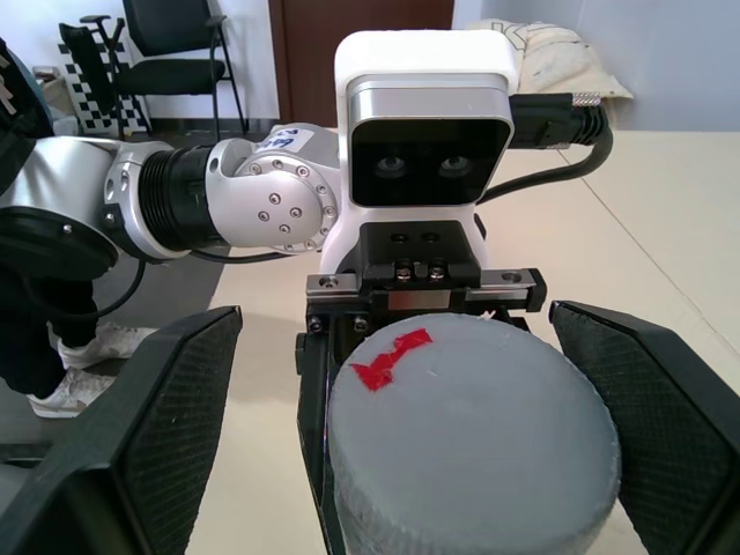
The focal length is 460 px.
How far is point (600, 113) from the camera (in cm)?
12.9
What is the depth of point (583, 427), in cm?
7.7
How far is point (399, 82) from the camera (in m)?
0.108
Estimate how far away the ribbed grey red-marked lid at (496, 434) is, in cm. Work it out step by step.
True span ≈ 4.7 cm
Edges: (328, 434), (615, 434)
Span in pixels = 615 - 328 = 287 px
Distance from the camera = focal length · true span / span in pixels = 460 · 4.7 / 287 = 7.5 cm
